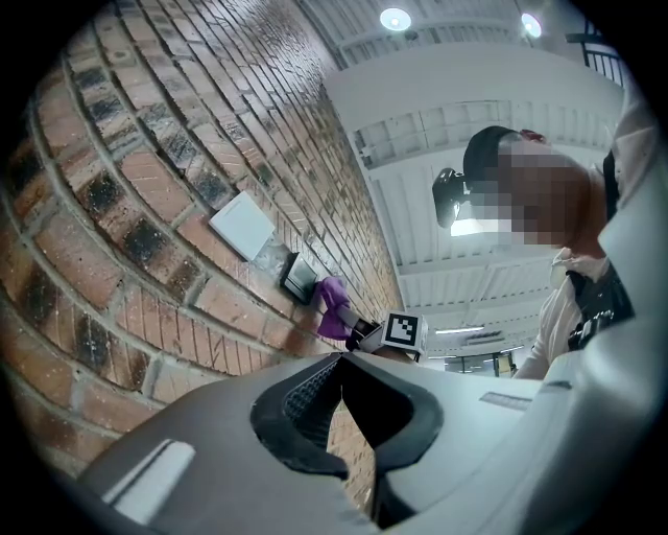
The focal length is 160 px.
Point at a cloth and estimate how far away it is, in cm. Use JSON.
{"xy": [330, 288], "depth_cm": 35.1}
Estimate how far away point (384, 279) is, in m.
1.108
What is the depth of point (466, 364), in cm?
281.2
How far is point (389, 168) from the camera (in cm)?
114.6
